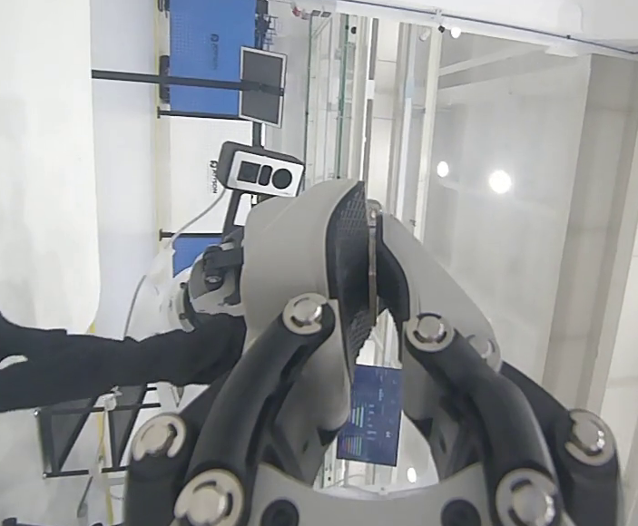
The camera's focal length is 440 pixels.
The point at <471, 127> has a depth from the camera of 470 cm.
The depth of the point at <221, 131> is 415 cm.
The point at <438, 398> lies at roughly 8 cm from the camera.
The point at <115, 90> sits 314 cm from the camera.
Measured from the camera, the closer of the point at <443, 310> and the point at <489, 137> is the point at <443, 310>.
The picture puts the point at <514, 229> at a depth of 457 cm.
